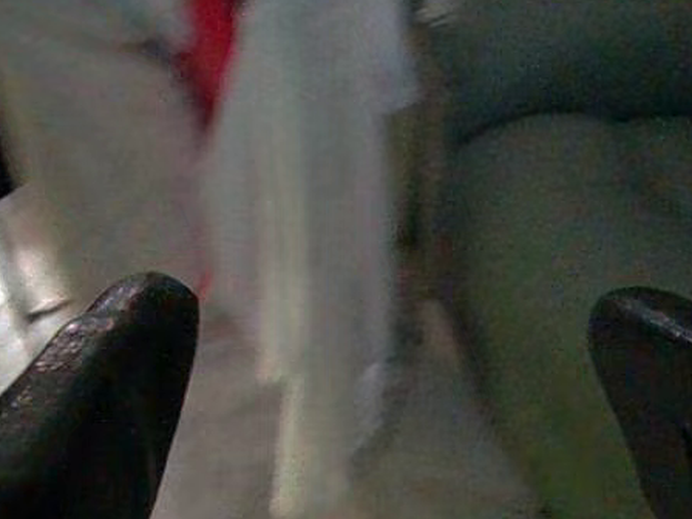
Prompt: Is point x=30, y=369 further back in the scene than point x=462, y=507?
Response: nope

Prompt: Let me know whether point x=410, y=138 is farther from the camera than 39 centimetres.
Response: yep

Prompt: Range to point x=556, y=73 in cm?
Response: 82.4 centimetres

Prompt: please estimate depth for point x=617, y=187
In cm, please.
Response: 76.7 centimetres

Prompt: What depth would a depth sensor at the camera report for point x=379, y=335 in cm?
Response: 95.7 centimetres

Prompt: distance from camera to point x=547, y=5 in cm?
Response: 82.7 centimetres

